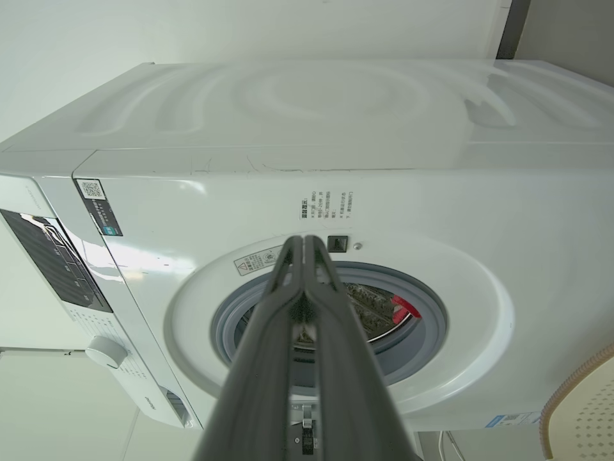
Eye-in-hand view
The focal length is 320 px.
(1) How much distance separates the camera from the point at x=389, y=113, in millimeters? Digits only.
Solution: 393
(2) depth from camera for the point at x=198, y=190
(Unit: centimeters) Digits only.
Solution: 28.1
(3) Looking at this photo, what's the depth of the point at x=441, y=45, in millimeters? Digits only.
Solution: 746
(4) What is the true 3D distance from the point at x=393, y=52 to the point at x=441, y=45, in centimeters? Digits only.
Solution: 11.7
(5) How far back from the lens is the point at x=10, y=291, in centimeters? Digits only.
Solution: 116.0
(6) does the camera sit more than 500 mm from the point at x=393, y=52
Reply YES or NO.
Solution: YES
